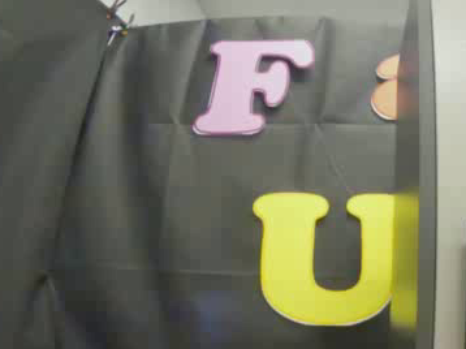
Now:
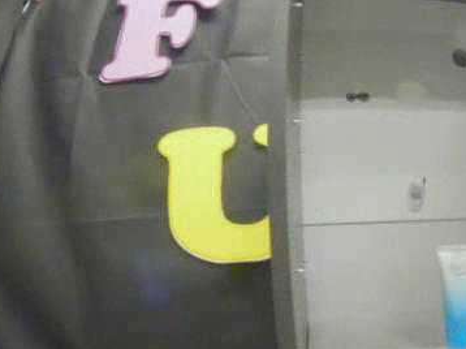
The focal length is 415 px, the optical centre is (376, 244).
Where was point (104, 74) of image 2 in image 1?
[198, 126]
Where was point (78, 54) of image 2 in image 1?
[170, 99]
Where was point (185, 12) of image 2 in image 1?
[278, 69]
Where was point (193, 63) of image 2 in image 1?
[287, 124]
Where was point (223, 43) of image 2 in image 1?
[316, 107]
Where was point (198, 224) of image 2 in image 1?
[289, 286]
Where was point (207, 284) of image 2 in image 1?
[297, 344]
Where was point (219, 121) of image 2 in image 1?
[313, 188]
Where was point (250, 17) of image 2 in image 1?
[341, 82]
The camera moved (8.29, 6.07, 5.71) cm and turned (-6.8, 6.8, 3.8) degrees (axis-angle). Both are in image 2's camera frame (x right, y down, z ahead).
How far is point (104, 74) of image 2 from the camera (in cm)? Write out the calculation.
Match in image 1: (198, 126)
Lens distortion: too large to triangulate
Depth by eye ≈ 78.0 cm
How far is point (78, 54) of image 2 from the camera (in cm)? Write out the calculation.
Match in image 1: (170, 99)
Lens distortion: too large to triangulate
Depth by eye ≈ 75.6 cm
